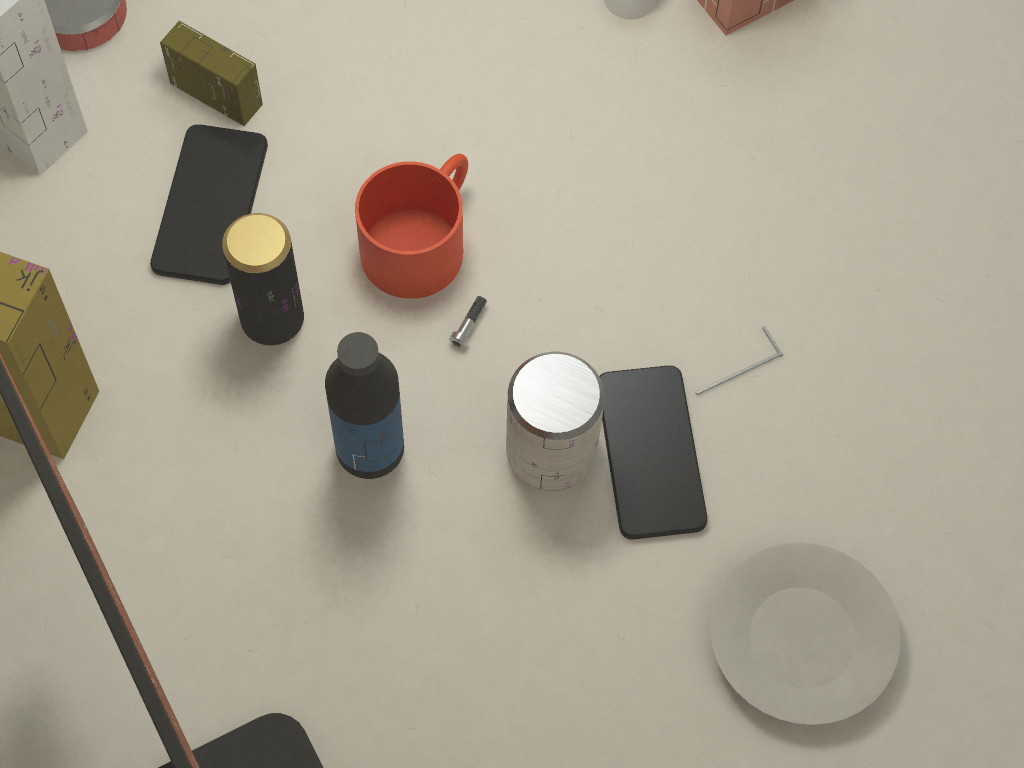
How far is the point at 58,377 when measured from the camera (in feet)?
4.931

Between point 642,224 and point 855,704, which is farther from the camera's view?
point 642,224

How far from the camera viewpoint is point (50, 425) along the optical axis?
1521 millimetres

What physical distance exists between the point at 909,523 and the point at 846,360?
0.150 meters

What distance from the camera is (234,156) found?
1.691 metres

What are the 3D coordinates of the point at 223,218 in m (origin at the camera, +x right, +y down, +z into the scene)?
(-0.245, -0.141, 1.664)

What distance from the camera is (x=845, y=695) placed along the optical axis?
58.61 inches

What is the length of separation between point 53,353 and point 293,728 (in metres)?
0.336

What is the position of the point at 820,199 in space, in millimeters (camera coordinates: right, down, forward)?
(267, -159, 1691)

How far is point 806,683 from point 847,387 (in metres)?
0.258

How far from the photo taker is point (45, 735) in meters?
1.478

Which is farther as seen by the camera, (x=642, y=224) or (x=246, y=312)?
(x=642, y=224)

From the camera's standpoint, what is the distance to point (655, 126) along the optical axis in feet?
5.643

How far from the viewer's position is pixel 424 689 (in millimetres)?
1498

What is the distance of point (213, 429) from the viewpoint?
158.9cm

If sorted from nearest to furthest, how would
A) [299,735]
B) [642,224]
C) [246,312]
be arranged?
1. [299,735]
2. [246,312]
3. [642,224]

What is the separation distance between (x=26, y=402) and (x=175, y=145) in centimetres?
32.1
